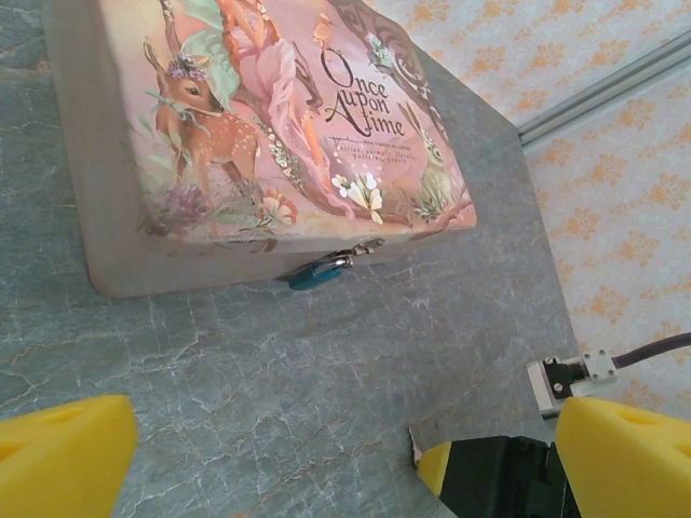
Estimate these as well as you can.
The picture puts point [380, 444] at a depth of 11.6 inches.
In this image, the depth of point [433, 356] is roughly 14.5 inches.
The real-world distance between point [374, 340] and point [551, 230] is approximately 22.0 inches.
From the viewpoint, point [569, 210] is farther than point [374, 340] by approximately 15.9 inches.
